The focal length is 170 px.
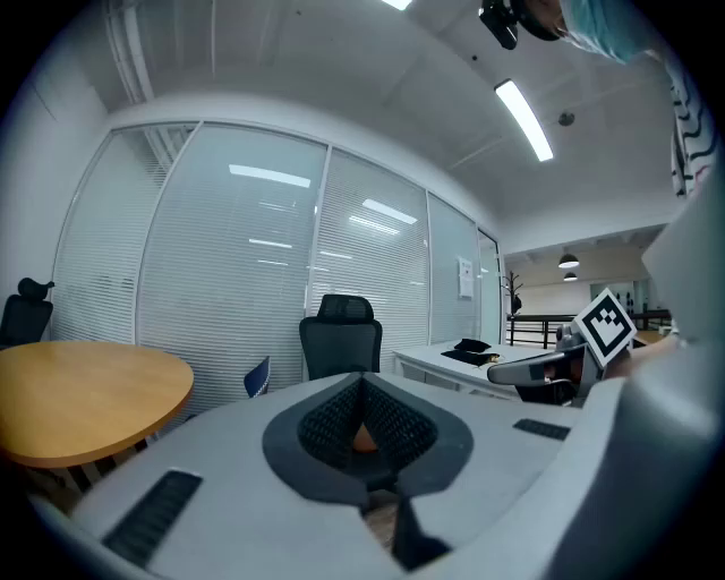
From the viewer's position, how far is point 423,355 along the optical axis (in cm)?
115.3

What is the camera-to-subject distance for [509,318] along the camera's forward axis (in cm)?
244.2

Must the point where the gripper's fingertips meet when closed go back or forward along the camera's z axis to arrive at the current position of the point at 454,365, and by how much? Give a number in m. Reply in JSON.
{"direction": "forward", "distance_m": 0.771}

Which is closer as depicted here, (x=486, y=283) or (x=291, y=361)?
(x=291, y=361)

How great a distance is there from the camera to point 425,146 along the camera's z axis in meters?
1.899

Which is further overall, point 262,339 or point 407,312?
point 407,312

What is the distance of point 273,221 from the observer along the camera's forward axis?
3.238ft

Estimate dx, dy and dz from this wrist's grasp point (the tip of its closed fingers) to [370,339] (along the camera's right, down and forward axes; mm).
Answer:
(58, 264, 970)

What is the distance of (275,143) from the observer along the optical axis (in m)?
1.001

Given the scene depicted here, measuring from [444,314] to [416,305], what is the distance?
425 millimetres

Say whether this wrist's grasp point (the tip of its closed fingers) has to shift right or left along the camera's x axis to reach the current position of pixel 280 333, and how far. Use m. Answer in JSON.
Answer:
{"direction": "left", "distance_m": 0.494}

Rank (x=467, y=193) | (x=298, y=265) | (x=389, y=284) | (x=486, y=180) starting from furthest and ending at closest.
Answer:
(x=486, y=180) > (x=467, y=193) > (x=389, y=284) > (x=298, y=265)

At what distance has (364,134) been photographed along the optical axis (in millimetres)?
1417

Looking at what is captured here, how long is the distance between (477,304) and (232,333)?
2.573 metres

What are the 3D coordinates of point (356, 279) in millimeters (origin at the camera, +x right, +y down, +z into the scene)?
(-32, -79, 1220)

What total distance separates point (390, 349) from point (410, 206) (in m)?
1.357

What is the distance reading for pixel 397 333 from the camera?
134.8 centimetres

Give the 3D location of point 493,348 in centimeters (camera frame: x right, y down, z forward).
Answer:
(116.3, 51.1, 123.9)

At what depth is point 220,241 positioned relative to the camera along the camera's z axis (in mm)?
829

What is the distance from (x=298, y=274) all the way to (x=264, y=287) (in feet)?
0.727

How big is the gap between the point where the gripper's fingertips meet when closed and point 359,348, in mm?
963

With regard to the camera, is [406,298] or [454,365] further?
[406,298]

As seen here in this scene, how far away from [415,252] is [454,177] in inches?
69.39

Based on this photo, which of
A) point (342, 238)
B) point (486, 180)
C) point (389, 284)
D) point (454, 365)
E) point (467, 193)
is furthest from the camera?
point (486, 180)

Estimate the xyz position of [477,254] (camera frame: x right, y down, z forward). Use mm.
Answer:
(1669, -516, 2145)

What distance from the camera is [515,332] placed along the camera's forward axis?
2328 millimetres

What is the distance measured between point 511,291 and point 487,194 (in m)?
1.986
